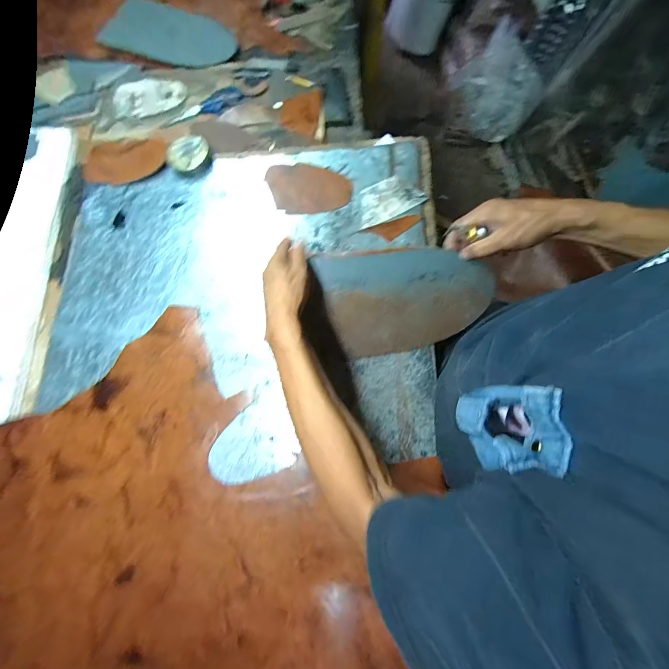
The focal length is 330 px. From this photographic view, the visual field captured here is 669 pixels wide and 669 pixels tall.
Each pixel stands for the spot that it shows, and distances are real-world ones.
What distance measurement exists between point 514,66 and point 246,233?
1474 millimetres

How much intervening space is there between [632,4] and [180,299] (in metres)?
1.675

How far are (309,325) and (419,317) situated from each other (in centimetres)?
16.3

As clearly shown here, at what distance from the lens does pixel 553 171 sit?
5.085 ft

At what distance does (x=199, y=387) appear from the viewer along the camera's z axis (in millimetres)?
522

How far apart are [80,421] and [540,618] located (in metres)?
0.601

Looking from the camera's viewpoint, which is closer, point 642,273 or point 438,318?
point 642,273

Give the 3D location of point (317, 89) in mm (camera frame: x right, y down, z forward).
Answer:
(-35, -501, 683)

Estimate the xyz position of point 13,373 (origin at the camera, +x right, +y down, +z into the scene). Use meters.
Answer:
(-0.514, 0.063, 0.535)

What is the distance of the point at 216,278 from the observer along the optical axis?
0.565 m

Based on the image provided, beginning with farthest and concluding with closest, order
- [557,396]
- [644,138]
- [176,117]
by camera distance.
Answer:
[644,138], [176,117], [557,396]

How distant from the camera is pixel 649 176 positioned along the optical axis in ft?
3.978

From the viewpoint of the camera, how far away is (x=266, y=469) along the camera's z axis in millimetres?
486

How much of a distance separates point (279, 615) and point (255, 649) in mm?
44

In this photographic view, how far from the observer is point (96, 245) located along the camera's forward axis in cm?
59.9

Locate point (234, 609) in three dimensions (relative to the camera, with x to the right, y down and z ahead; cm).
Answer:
(-12.8, 35.4, 42.9)

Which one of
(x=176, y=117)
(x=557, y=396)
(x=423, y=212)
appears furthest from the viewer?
(x=176, y=117)

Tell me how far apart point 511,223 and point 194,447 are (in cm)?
52.7

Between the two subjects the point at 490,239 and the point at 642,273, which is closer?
the point at 642,273

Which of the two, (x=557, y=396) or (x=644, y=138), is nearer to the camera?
(x=557, y=396)

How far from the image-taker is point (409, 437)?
1.591ft

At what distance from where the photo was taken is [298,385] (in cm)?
35.9

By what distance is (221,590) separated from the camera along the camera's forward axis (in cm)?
43.7
